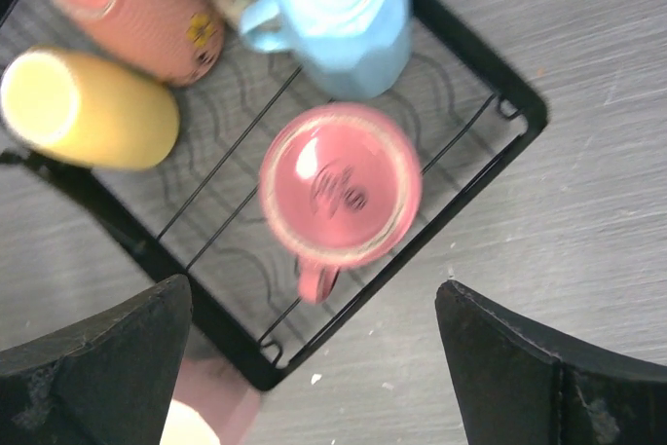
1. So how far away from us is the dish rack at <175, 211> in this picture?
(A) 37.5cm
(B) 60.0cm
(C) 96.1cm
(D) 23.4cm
A
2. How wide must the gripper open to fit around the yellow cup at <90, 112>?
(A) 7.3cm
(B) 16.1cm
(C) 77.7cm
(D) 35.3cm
A
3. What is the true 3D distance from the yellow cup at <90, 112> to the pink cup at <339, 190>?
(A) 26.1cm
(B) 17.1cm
B
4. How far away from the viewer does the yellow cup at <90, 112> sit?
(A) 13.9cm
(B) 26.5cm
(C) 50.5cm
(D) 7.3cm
B
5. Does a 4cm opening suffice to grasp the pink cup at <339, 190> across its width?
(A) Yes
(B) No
B
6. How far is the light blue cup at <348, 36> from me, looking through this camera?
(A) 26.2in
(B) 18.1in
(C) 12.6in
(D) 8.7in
D
